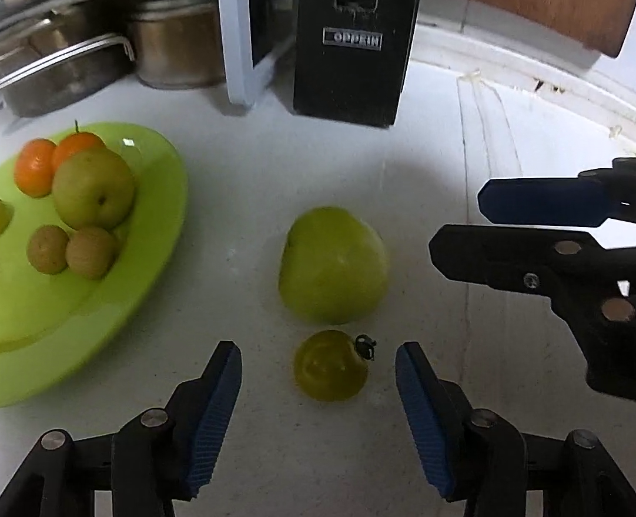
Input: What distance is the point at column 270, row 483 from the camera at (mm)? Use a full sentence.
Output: From the lens, the point at column 270, row 483 is about 118 millimetres away.
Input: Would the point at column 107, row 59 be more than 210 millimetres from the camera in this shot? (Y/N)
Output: Y
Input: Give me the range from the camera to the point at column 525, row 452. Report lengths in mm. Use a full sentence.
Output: The distance from the camera to the point at column 525, row 452 is 61 millimetres.
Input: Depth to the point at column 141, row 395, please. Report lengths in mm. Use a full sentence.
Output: Measured from the camera, the point at column 141, row 395 is 136 millimetres away.
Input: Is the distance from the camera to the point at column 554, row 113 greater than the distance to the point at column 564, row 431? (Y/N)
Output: Y
